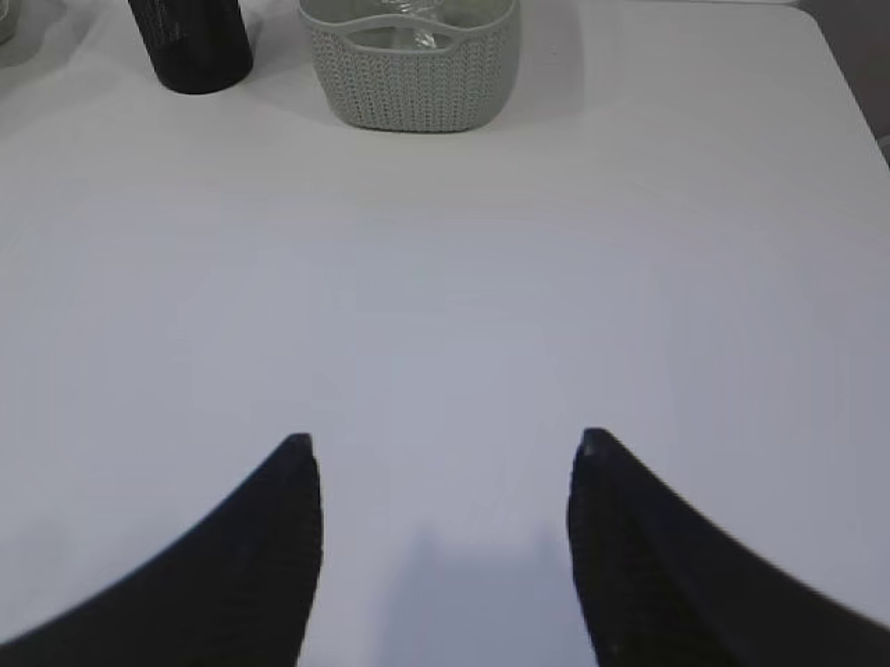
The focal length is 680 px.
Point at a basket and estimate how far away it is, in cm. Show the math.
Location: (452, 86)
Opposite edges: (314, 66), (516, 66)
Size in the image = 516 - 314 = 202 px
True size ≈ 14.6 cm
Distance from the camera = focal length · true size / size in the image = 680 · 14.6 / 202 = 49.1 cm
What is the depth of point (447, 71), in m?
0.47
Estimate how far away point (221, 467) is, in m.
0.36
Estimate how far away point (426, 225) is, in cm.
46.1
